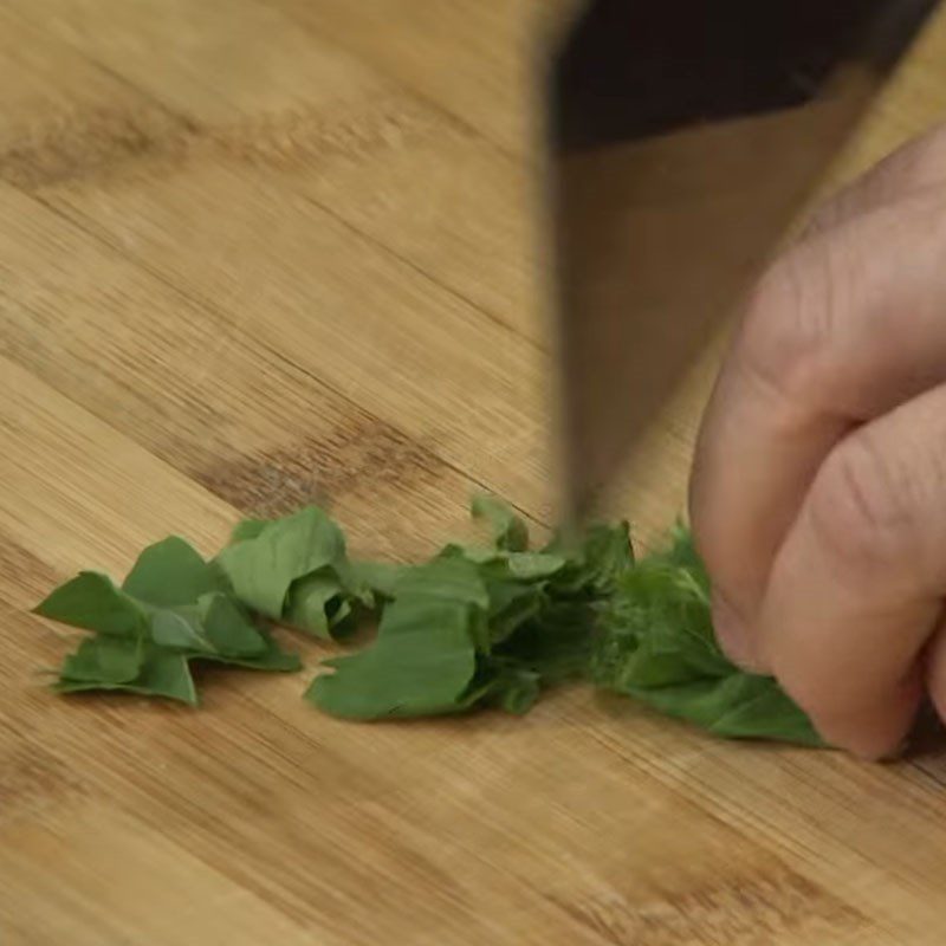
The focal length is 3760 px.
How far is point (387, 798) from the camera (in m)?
0.504
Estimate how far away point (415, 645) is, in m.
0.518
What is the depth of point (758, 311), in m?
0.486
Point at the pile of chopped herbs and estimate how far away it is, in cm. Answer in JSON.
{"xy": [421, 621], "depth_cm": 52.0}
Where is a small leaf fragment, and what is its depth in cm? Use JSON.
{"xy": [403, 665], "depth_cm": 51.5}
